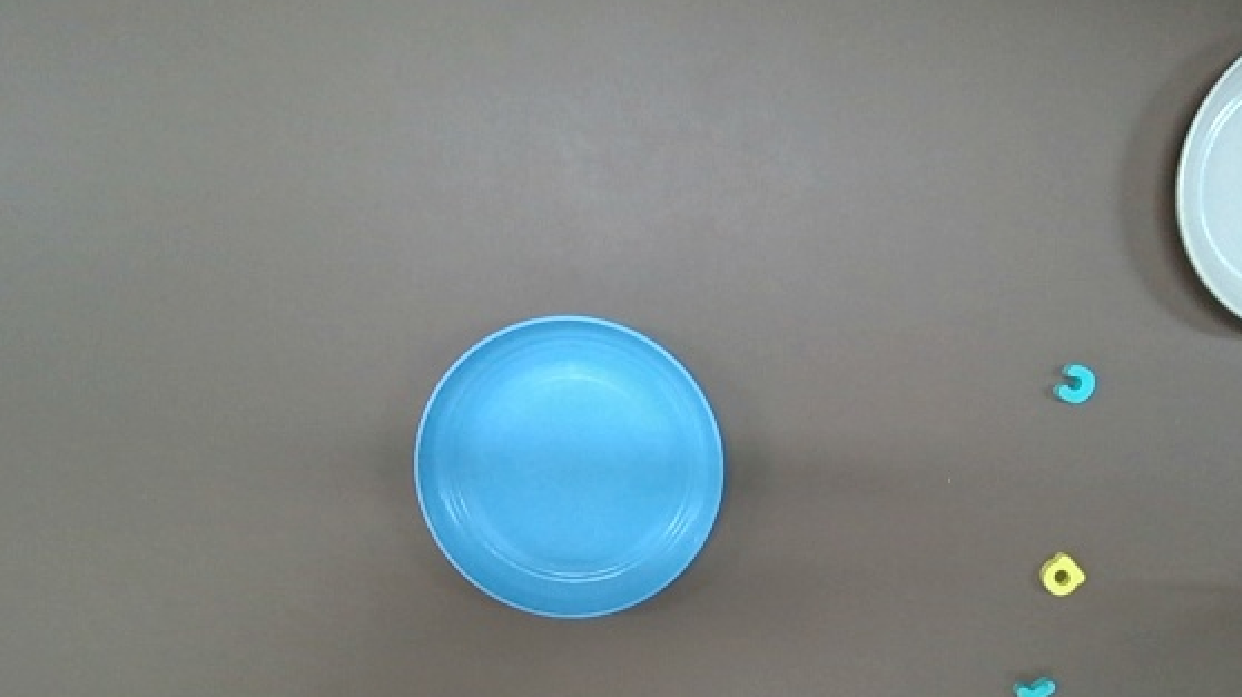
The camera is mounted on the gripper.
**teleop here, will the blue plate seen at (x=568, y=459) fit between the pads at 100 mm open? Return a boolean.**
False

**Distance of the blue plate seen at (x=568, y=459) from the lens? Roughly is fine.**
0.57 m, roughly.

